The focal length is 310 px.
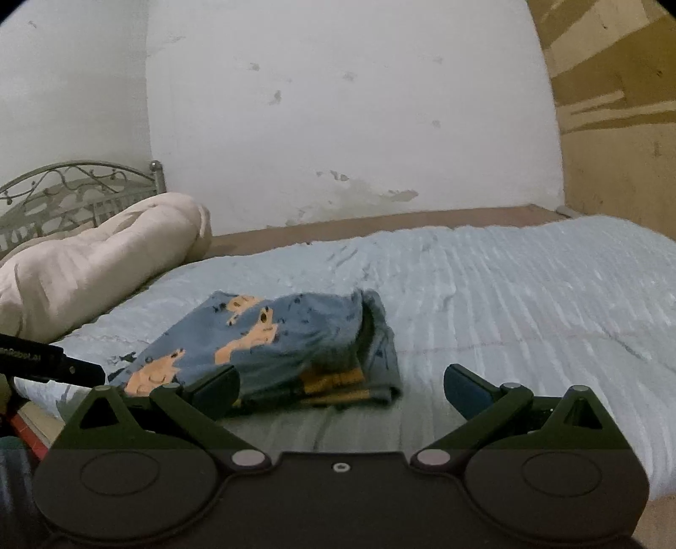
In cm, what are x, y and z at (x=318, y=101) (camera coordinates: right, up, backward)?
(-12.0, 94.8, -137.3)

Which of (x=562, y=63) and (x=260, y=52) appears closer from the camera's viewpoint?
(x=562, y=63)

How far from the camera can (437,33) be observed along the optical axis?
1082 millimetres

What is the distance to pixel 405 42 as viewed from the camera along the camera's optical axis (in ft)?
3.76

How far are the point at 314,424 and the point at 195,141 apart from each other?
6.413 feet

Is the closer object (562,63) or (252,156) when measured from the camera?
(562,63)

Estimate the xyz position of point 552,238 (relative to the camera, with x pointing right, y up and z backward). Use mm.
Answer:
(387, 98, -484)

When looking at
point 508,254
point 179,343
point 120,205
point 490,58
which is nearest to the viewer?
point 179,343

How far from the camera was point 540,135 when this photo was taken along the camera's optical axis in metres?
1.15

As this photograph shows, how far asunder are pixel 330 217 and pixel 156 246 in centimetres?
98.2

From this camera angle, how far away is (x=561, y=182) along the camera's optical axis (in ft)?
3.92

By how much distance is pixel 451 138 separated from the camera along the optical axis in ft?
4.23

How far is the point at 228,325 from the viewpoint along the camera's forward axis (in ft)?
1.01

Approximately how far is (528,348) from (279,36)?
182.8 centimetres

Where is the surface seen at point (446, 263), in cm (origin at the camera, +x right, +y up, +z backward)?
(15.6, 4.3, -45.5)

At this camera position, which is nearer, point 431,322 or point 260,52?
point 431,322

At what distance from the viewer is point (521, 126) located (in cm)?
116.0

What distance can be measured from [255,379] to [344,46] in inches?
64.41

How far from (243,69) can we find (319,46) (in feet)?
1.47

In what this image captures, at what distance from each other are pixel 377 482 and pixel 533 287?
0.36 meters

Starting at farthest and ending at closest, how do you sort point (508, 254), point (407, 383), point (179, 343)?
point (508, 254) > point (179, 343) > point (407, 383)

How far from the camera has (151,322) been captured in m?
0.44

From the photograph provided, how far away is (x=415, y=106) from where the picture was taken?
4.171 ft
